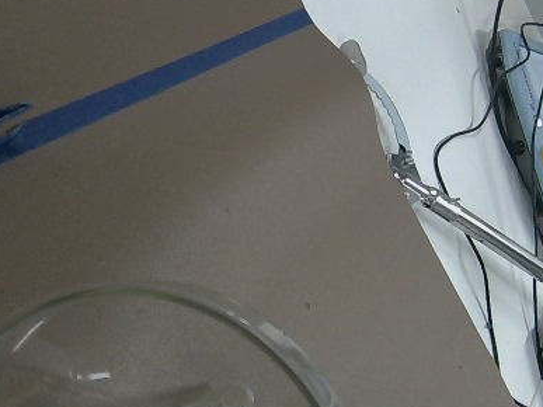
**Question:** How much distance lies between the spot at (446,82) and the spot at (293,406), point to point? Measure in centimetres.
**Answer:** Straight line: 51.8 centimetres.

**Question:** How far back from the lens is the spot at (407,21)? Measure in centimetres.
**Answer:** About 67.9 centimetres.

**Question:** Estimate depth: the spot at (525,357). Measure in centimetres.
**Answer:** About 64.5 centimetres.

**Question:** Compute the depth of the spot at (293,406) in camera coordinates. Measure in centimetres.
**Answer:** Close to 26.7 centimetres.

